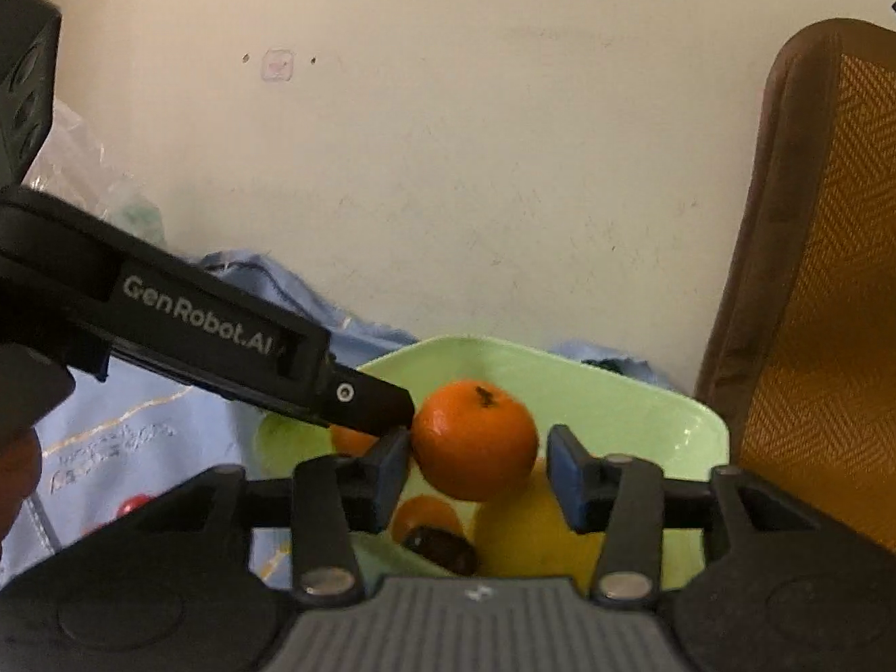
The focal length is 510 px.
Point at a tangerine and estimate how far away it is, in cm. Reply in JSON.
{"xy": [477, 441], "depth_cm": 13.0}
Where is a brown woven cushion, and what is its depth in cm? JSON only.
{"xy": [892, 303], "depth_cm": 21.0}
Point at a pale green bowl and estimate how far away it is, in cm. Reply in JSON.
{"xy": [683, 424], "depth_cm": 23.7}
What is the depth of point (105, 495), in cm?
18.3
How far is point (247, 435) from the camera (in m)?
0.246
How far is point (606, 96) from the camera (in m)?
0.262
